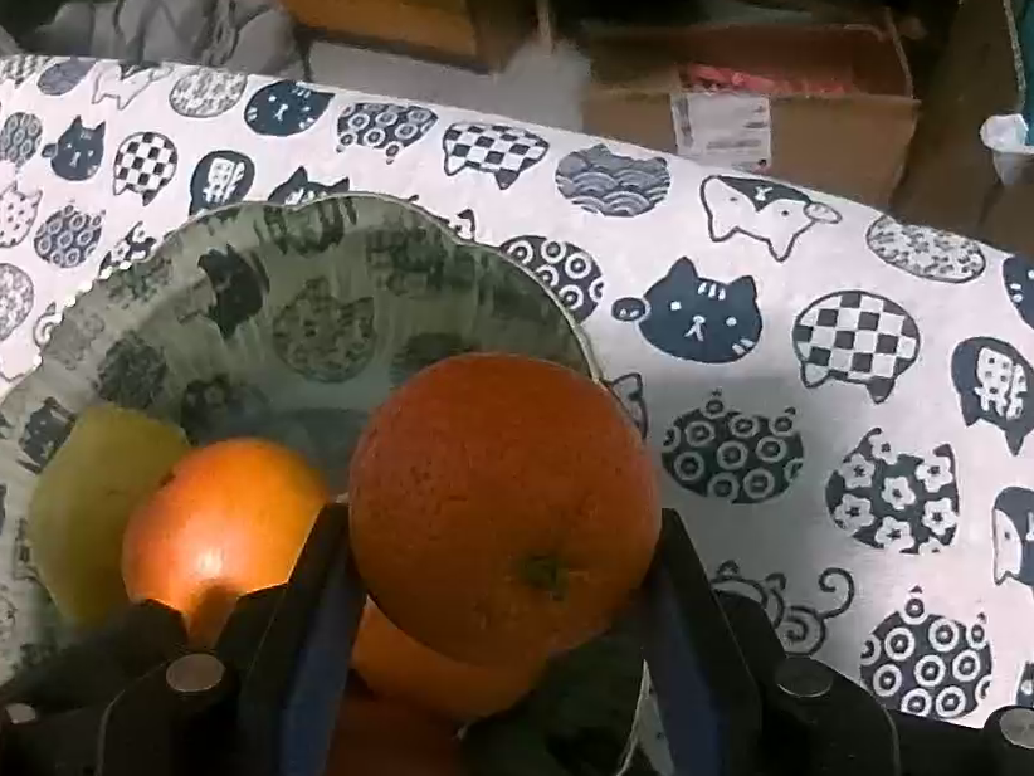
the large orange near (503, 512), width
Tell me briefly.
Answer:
4.2 centimetres
